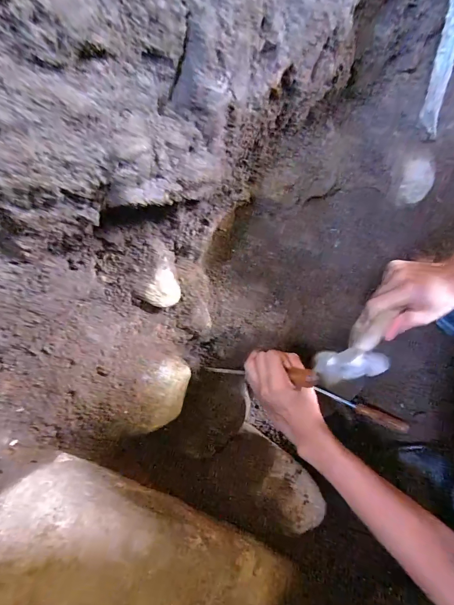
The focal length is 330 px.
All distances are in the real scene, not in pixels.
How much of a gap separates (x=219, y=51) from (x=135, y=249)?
22.4cm

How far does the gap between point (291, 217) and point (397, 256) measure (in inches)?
9.31

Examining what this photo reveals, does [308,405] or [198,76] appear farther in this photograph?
[308,405]

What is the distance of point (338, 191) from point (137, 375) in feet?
1.493

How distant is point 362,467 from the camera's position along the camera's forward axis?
0.363m

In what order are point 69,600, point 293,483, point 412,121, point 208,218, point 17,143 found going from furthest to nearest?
point 412,121 → point 208,218 → point 293,483 → point 17,143 → point 69,600

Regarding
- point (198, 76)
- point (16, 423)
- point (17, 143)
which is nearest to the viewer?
point (17, 143)

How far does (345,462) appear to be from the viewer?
14.61 inches

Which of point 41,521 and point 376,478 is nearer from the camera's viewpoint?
point 41,521

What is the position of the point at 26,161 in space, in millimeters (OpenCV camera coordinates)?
(-151, -103, 276)

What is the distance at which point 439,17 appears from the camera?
57.7 centimetres

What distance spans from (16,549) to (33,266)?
263 millimetres

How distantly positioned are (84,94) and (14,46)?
46 mm

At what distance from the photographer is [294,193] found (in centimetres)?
55.1

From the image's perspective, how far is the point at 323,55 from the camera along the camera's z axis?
1.363 ft

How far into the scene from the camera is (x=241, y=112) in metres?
0.376

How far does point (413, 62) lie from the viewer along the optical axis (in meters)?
0.601

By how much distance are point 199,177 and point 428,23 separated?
0.515m

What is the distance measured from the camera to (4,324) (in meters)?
0.381

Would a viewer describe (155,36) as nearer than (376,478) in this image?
Yes

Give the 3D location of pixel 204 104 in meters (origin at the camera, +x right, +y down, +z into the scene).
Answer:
(-0.019, -0.181, 0.337)

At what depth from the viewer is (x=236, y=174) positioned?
494mm

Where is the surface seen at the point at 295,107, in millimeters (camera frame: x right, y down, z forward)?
(92, -245, 456)
